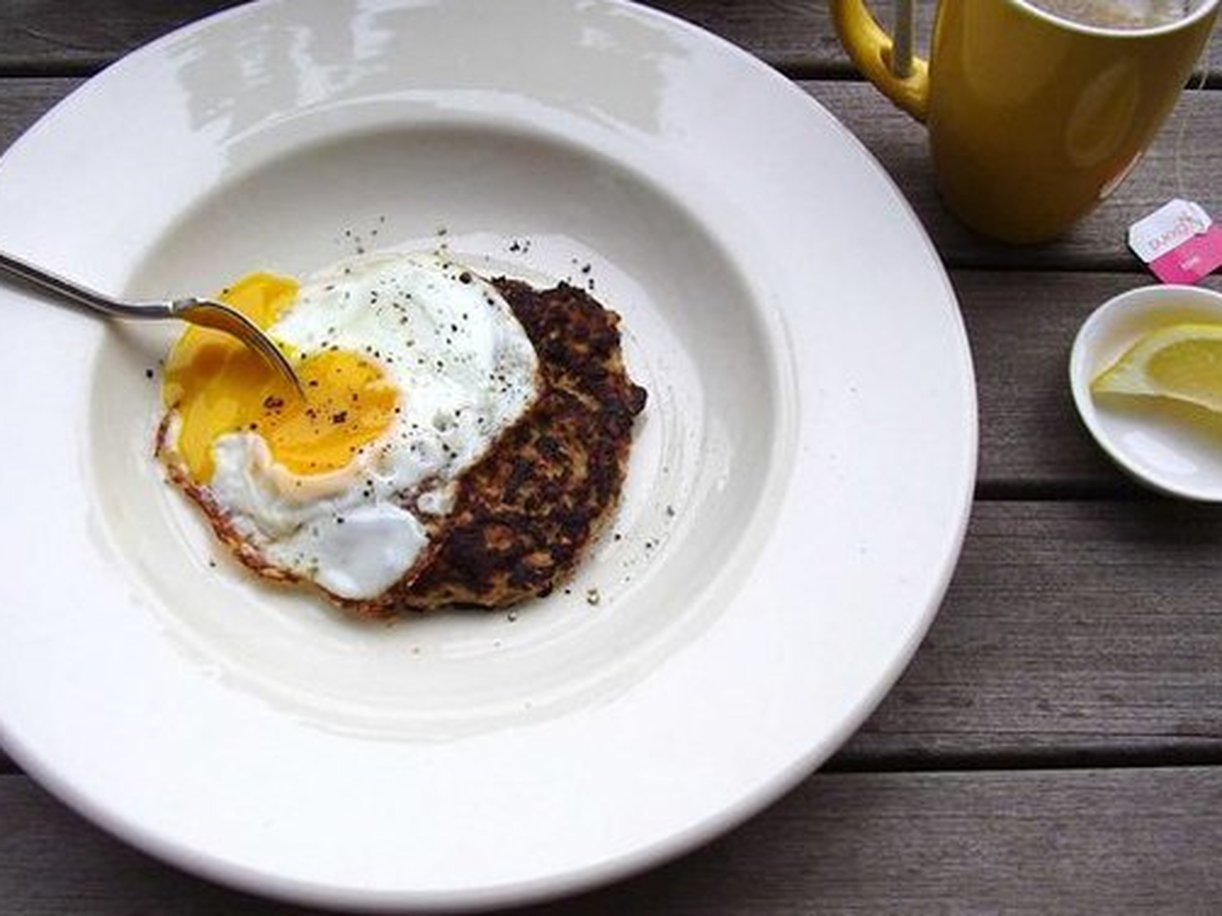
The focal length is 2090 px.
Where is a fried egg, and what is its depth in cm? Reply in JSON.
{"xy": [351, 416], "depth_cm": 56.2}
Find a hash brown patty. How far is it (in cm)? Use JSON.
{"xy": [516, 477], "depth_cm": 55.6}
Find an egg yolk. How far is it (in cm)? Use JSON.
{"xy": [268, 397], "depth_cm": 56.9}
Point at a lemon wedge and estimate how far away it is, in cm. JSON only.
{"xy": [1220, 377], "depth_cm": 56.0}
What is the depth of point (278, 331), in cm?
57.7
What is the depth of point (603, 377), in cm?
57.4
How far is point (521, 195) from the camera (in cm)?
60.5
